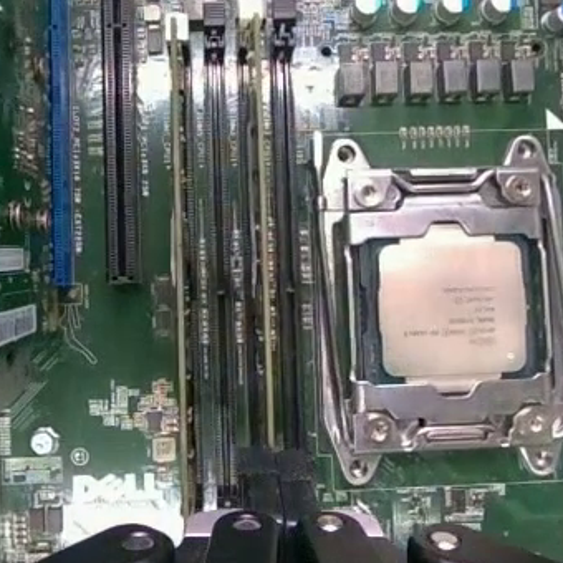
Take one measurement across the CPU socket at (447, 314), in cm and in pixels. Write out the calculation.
Real span ≈ 8.3 cm
Endpoints: (443, 167), (451, 447)
Span in the image = √((451 − 443)² + (447 − 167)²) = 280 px
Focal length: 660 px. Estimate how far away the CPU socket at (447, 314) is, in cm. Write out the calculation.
Depth = focal length × real span ÷ span in the image = 660 × 8.3 ÷ 280 = 19.6 cm
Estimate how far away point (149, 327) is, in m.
0.196
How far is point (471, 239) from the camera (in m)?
0.194
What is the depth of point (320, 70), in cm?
20.2
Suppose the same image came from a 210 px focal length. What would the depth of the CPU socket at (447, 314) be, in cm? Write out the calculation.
Depth = focal length × real span ÷ span in the image = 210 × 8.3 ÷ 280 = 6.2 cm
